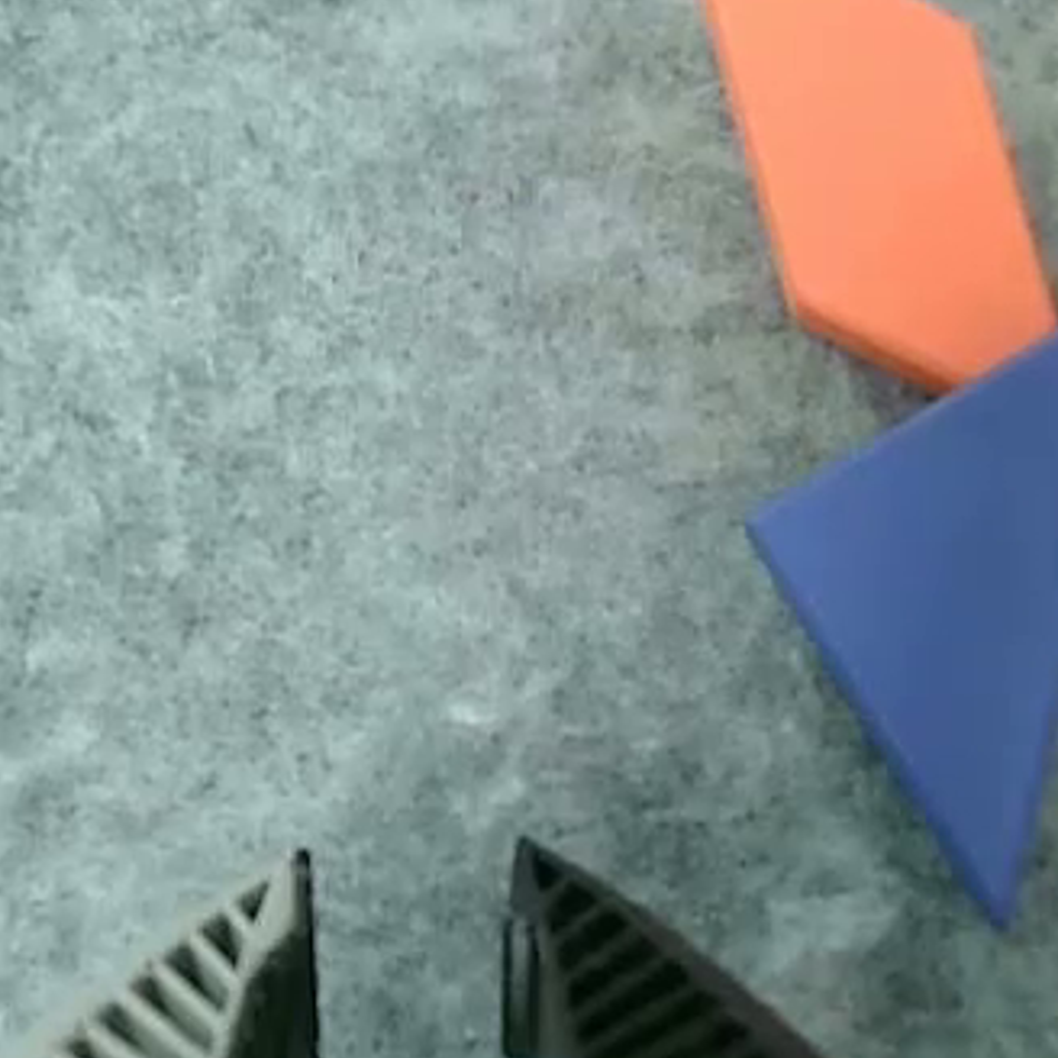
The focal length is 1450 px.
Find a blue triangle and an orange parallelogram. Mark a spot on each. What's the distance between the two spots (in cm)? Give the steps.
Blue triangle: pixel (933, 562), depth: about 14.4 cm
Orange parallelogram: pixel (862, 111), depth: about 15.6 cm
Offset in the image plane: about 4.9 cm
Depth offset = 15.6 - 14.4 = 1.2 cm
Straight-line distance = sqrt(offset in the image plane^2 + depth offset^2) = sqrt(4.9^2 + 1.2^2) = 5.0 cm
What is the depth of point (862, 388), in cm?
16.2
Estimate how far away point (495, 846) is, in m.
0.152
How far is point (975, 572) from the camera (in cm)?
14.3
